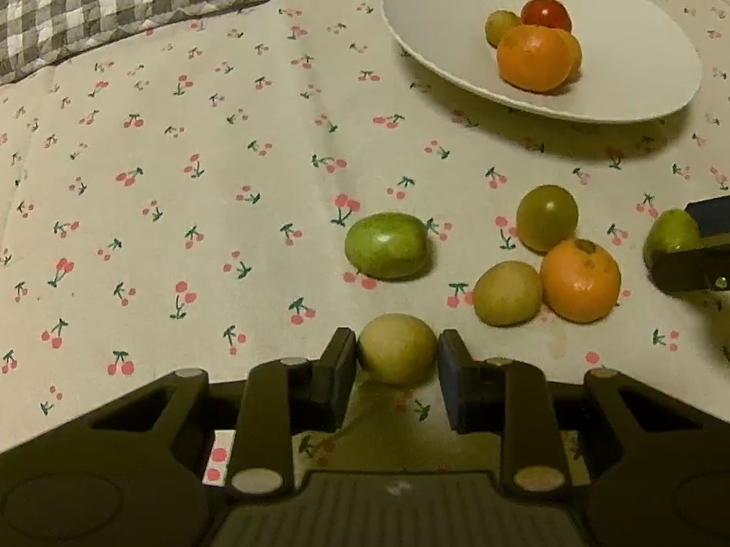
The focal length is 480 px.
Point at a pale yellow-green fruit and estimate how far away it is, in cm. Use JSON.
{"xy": [398, 345], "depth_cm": 14.9}
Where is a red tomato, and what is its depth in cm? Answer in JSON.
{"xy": [541, 11], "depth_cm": 28.6}
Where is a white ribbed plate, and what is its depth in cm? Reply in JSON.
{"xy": [642, 66], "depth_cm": 27.7}
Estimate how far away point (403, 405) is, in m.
0.169
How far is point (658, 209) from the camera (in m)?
0.228
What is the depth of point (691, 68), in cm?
25.0
